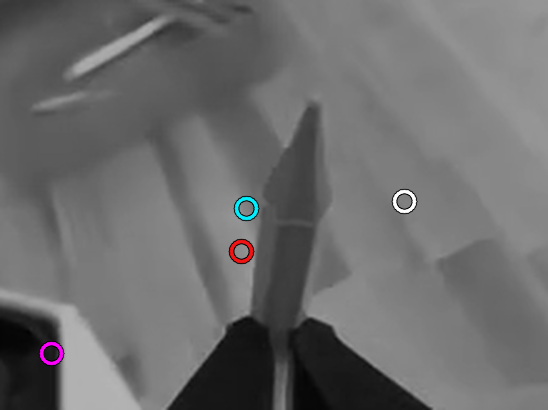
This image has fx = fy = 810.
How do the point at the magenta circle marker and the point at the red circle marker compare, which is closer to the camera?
the point at the magenta circle marker
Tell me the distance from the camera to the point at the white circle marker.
51.5 cm
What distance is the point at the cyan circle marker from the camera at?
55.4 cm
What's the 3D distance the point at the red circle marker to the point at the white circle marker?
10.9 cm
